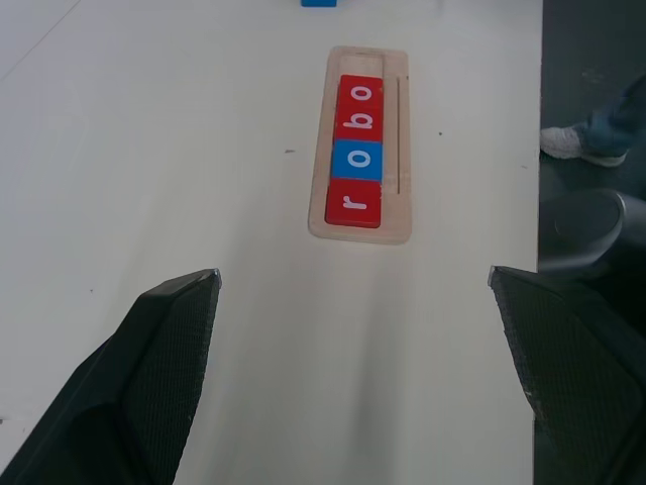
1. Which is nearest the camera out of the point at column 183, row 319 and the point at column 361, row 61?
The point at column 183, row 319.
2. What's the z-distance of the point at column 377, row 301 from the camera? Roughly is fine.
9 in.
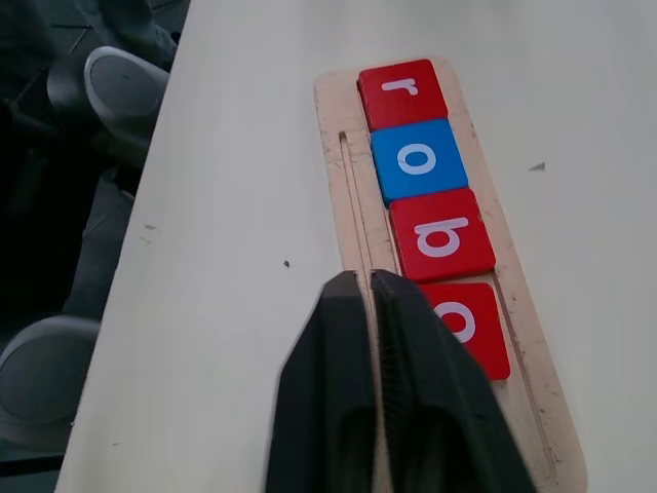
3. Which is nearest the camera out of the point at column 519, row 102 and the point at column 236, row 409?
The point at column 236, row 409.
4. What's the z-distance of the point at column 546, row 192 from the camera? Roughly is fine.
6 in.
